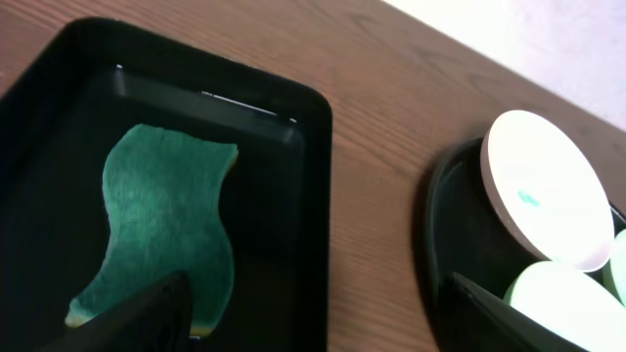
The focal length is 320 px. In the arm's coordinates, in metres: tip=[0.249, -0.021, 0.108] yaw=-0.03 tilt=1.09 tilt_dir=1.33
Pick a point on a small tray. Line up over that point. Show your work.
Small tray: pixel (113, 78)
Spot straight below the gripper: (237, 335)
Offset right in the image ≈ -0.118 m
Offset up in the image ≈ 0.167 m
Image right, in the arm's axes = (cos(yaw), sin(yaw)) = (cos(-0.03), sin(-0.03)) = (1.000, -0.030)
Image up, in the arm's axes = (-sin(yaw), cos(yaw)) = (0.030, 1.000)
Move = offset right × image right + offset up × image up = -0.118 × (1.000, -0.030) + 0.167 × (0.030, 1.000) = (-0.113, 0.171) m
Target = tip + move = (0.249, -0.021) + (-0.113, 0.171) = (0.136, 0.150) m
Distance to move = √((-0.113)² + 0.171²) = 0.205 m
Lined up already (within 0.02 m)? 0.205 ≥ 0.02, so no
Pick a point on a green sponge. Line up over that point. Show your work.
Green sponge: pixel (166, 167)
Spot straight below the gripper: (237, 335)
Offset right in the image ≈ -0.060 m
Offset up in the image ≈ 0.085 m
Image right, in the arm's axes = (cos(yaw), sin(yaw)) = (cos(-0.03), sin(-0.03)) = (1.000, -0.030)
Image up, in the arm's axes = (-sin(yaw), cos(yaw)) = (0.030, 1.000)
Move = offset right × image right + offset up × image up = -0.060 × (1.000, -0.030) + 0.085 × (0.030, 1.000) = (-0.057, 0.087) m
Target = tip + move = (0.249, -0.021) + (-0.057, 0.087) = (0.192, 0.066) m
Distance to move = √((-0.057)² + 0.087²) = 0.104 m
Lined up already (within 0.02 m)? 0.104 ≥ 0.02, so no
